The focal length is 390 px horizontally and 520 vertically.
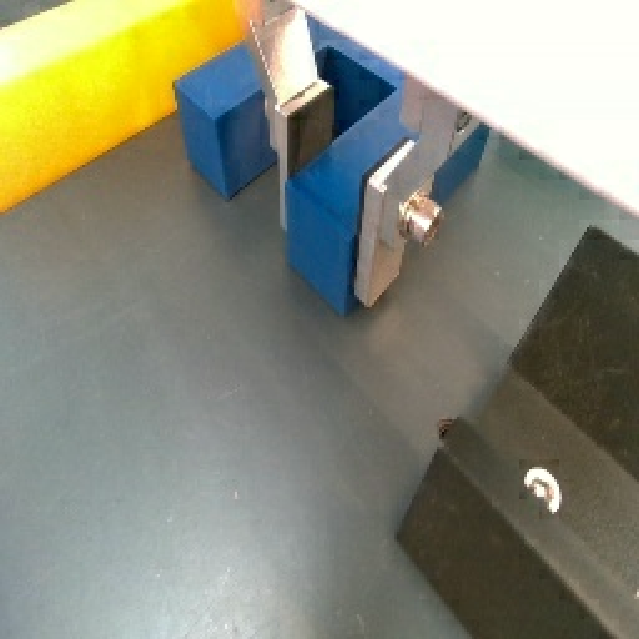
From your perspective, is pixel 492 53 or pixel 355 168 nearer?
pixel 492 53

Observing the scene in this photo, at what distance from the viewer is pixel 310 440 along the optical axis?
0.123 m

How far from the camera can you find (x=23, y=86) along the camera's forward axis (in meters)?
0.157

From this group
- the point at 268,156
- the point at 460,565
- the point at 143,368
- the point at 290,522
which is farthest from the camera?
the point at 268,156

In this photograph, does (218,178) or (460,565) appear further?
(218,178)

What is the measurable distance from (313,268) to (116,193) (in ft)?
0.323

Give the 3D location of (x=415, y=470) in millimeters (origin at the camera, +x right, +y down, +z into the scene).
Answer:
(32, 34, 119)

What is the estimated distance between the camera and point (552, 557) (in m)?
0.062

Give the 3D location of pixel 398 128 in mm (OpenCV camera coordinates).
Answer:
(35, -58, 156)

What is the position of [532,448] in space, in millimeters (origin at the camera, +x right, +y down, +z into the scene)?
(66, 28, 115)

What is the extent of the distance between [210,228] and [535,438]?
5.27 inches

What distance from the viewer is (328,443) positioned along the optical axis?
0.123 m

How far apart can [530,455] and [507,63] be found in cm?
8.6

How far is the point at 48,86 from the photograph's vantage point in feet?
0.535

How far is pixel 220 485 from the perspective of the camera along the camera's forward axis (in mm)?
117

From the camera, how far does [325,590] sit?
104mm

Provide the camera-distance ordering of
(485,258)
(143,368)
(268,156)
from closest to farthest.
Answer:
(143,368)
(485,258)
(268,156)

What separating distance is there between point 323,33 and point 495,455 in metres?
0.190

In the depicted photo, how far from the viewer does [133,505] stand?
114 millimetres

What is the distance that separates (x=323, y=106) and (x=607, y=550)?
0.445ft

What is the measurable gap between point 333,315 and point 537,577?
0.304 ft

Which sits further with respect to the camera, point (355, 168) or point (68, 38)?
point (68, 38)

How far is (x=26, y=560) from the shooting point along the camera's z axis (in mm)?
107
